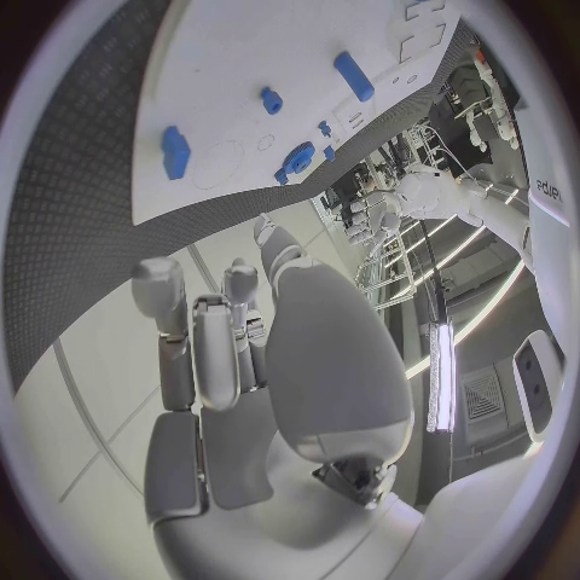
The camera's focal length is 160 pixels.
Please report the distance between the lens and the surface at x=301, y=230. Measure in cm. 138.4 cm.
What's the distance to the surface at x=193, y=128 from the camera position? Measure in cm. 8.9 cm.
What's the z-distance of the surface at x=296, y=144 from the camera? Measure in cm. 21.3 cm.
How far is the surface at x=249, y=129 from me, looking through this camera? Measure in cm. 13.1 cm.
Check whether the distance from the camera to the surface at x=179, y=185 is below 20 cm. Yes.
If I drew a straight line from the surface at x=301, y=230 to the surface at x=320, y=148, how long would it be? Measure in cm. 112.6 cm.
